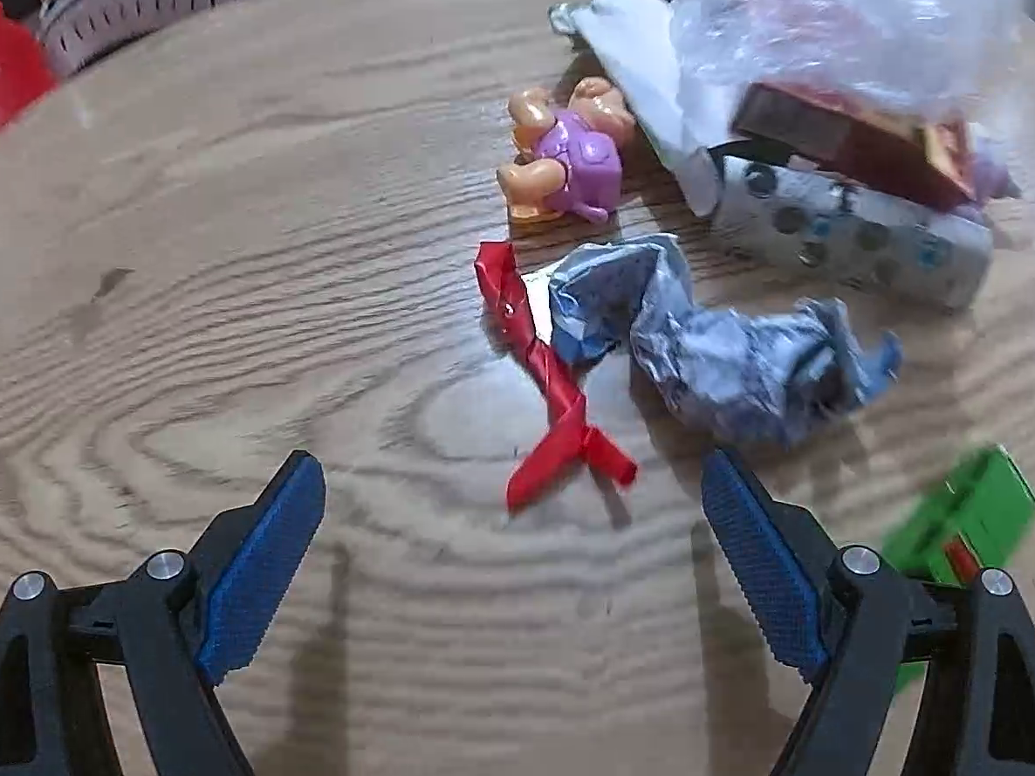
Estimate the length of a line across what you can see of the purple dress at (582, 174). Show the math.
Physical size ≈ 3.2 cm
Endpoints: (536, 144), (619, 197)
Size in the image = sqrt((619 - 536)^2 + (197 - 144)^2) = 98 px
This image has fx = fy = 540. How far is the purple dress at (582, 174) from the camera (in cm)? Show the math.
Distance from the camera = focal length * physical size / size in the image = 540 * 3.2 / 98 = 17.6 cm
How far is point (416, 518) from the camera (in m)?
0.13
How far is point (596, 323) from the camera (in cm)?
15.0
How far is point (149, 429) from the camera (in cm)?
14.8
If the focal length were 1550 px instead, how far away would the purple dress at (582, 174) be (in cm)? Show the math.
Distance from the camera = focal length * physical size / size in the image = 1550 * 3.2 / 98 = 50.6 cm
